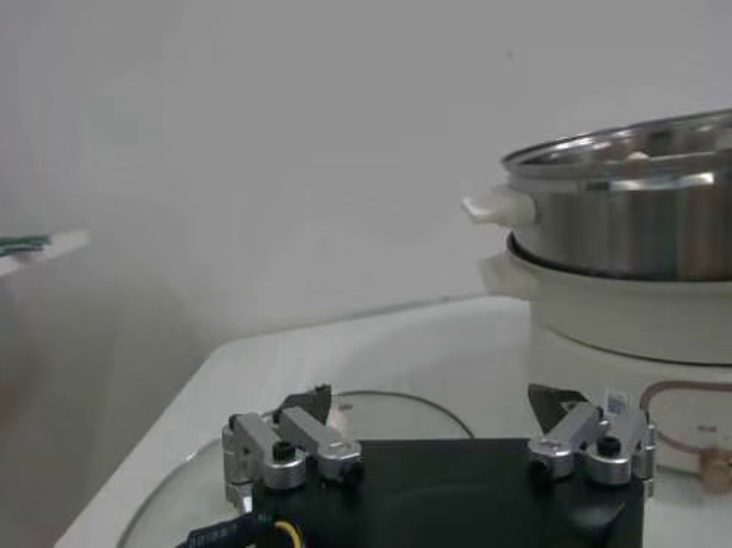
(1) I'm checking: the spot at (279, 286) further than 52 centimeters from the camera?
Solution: yes
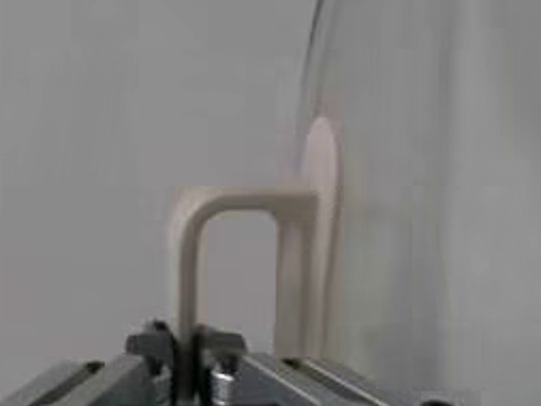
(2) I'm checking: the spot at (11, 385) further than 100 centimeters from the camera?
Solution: no
